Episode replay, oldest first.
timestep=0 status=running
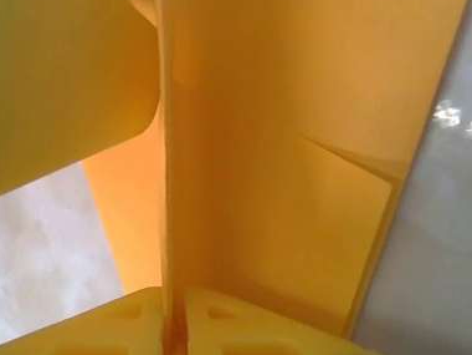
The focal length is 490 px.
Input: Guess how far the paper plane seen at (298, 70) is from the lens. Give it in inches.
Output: 3.3 in
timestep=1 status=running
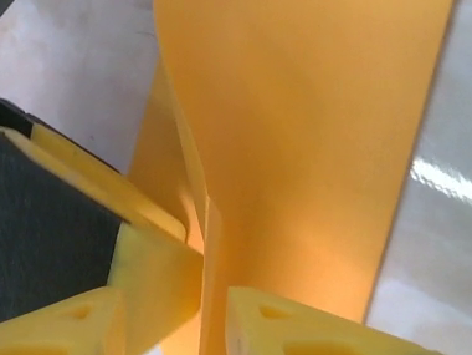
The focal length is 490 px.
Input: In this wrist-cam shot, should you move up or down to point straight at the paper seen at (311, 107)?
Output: up
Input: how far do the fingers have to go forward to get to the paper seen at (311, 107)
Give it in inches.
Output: 2.2 in
